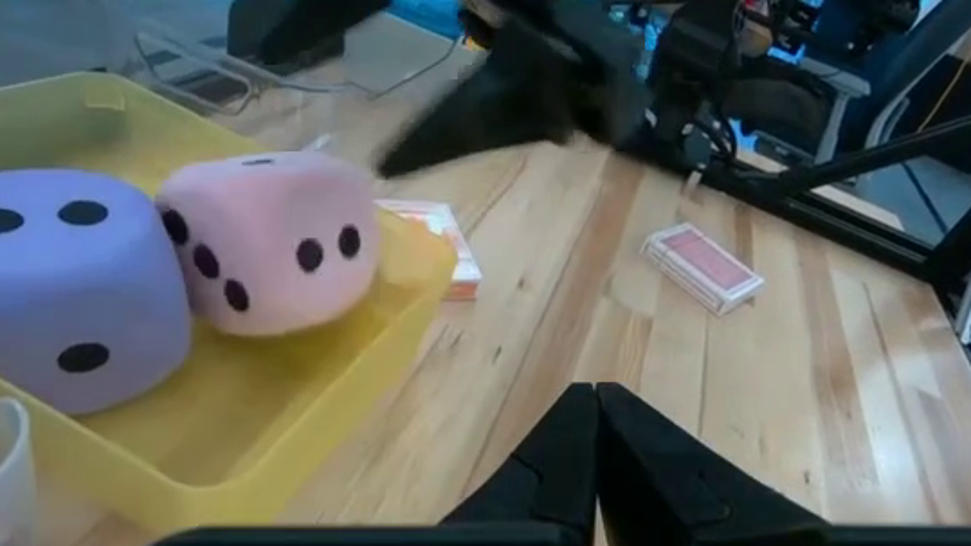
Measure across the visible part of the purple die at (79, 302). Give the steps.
Physical size ≈ 10.4 cm
Edge pixels: (79, 172), (79, 413)
Apparent size = 413 - 172 = 241 px
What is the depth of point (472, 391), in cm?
34.2
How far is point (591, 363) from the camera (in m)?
0.391
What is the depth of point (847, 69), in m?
1.924
